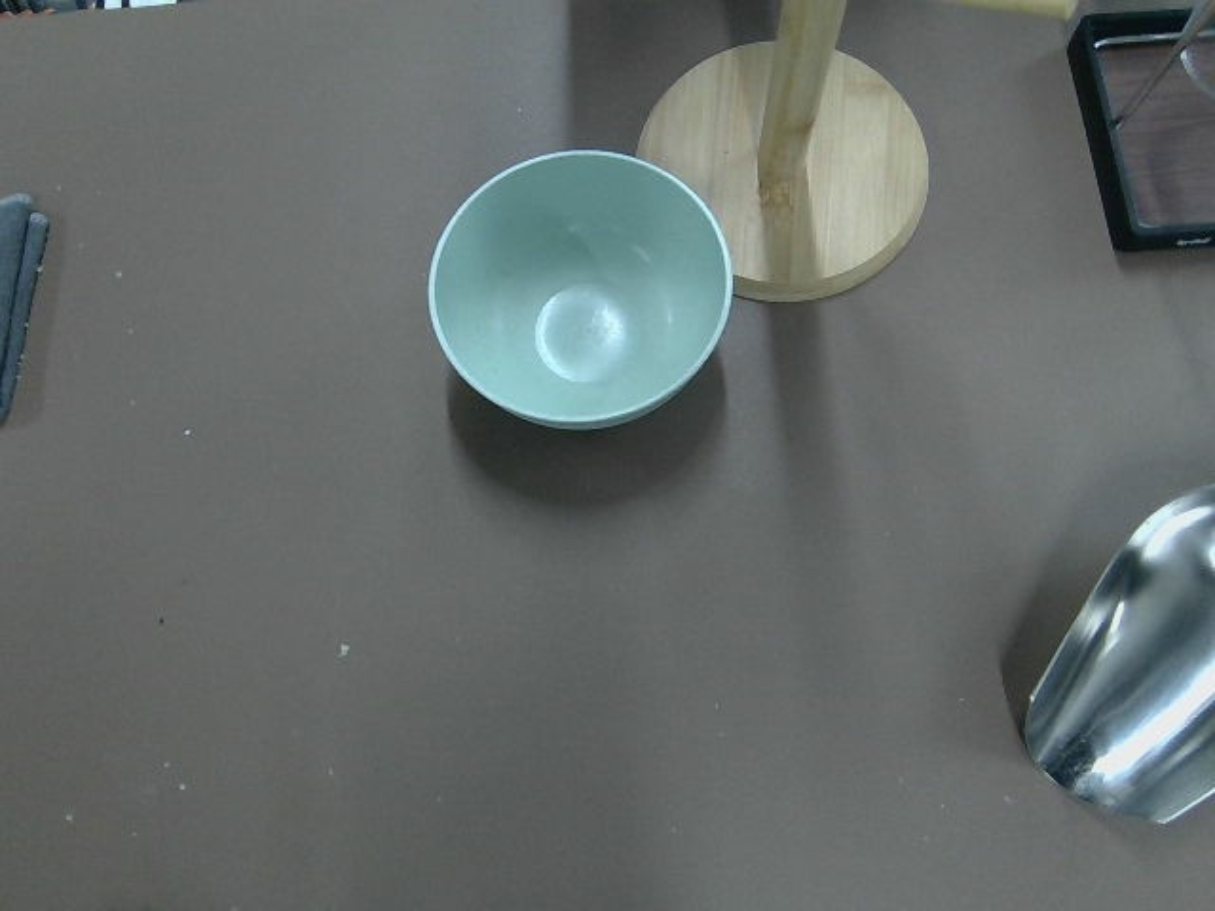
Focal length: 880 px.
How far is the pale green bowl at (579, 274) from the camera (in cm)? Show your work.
Actual size: about 13.2 cm
Edge pixels: (478, 390), (683, 184)
Size in the image = sqrt((683 - 478)^2 + (390 - 184)^2) = 291 px
Distance from the camera = focal length * actual size / size in the image = 880 * 13.2 / 291 = 39.9 cm
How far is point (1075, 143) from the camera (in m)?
0.46
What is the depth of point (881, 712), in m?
0.38
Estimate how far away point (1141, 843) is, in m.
0.36
